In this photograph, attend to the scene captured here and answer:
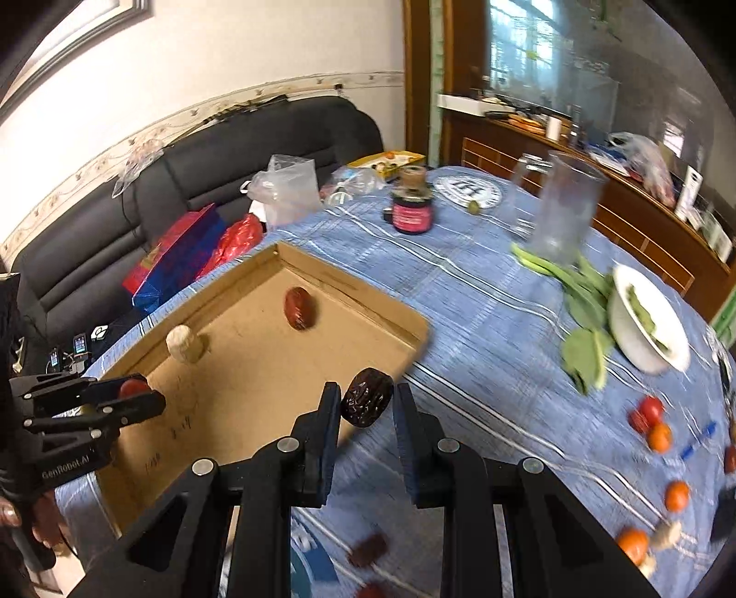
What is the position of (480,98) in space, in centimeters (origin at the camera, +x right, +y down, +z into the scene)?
(43.7, -82.3, 75.6)

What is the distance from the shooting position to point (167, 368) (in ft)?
0.78

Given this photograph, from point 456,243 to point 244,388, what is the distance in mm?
301

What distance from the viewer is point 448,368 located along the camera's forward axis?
0.758 ft

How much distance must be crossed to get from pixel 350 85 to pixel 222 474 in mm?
1532

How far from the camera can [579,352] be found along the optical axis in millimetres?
224

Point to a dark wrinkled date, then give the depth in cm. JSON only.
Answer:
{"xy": [367, 403], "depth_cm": 11.3}

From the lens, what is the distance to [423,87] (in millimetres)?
991

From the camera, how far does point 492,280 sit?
30.0 centimetres

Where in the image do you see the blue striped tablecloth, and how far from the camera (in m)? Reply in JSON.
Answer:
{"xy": [460, 299], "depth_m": 0.283}

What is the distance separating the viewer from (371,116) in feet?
3.85

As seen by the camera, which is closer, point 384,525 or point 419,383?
point 384,525

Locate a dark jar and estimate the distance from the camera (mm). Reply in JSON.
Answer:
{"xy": [412, 207], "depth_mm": 333}

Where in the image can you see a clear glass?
[564, 212]

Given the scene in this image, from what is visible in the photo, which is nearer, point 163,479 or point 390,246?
point 163,479

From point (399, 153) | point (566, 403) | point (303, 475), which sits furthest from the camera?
point (399, 153)

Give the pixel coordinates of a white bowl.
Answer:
(630, 331)

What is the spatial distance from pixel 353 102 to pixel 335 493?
4.921 ft

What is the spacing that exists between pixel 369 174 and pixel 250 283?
2.491 ft

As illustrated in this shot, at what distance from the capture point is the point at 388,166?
100.7 cm

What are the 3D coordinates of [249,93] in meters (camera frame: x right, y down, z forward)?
(-0.489, -0.960, 0.851)

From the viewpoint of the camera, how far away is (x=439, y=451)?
2.94 inches
